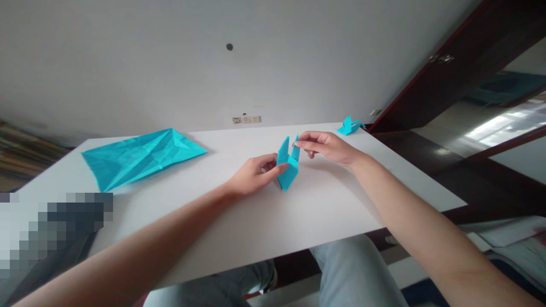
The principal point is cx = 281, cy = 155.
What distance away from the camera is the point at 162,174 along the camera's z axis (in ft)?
0.994

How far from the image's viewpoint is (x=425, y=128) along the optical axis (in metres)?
1.877

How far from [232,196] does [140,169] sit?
0.261 metres

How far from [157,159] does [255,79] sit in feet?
3.799

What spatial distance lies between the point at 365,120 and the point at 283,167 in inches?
72.16

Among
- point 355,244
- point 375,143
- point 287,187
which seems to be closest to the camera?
point 287,187

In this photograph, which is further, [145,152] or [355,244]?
[355,244]

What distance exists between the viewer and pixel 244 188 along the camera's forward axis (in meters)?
0.234

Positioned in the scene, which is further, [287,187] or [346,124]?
[346,124]

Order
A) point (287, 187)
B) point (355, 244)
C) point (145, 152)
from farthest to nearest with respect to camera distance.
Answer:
point (355, 244) → point (145, 152) → point (287, 187)

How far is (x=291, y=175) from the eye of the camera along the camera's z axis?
10.49 inches

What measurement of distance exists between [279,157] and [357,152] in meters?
0.149

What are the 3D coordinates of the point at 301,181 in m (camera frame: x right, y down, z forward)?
(0.047, 0.080, 0.306)

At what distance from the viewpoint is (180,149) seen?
0.373 metres

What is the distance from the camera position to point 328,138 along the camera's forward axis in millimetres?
259

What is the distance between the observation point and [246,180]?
0.236 metres

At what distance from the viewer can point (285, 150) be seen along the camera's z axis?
265mm

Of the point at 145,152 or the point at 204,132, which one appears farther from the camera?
the point at 204,132

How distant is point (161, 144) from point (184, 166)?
0.479 ft

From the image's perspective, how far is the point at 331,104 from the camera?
1.463m

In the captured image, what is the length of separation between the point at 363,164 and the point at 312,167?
124mm

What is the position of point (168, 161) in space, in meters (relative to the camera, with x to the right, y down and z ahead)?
(-0.284, 0.018, 0.332)

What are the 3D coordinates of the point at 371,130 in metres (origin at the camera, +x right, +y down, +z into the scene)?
(1.216, -0.446, 1.776)
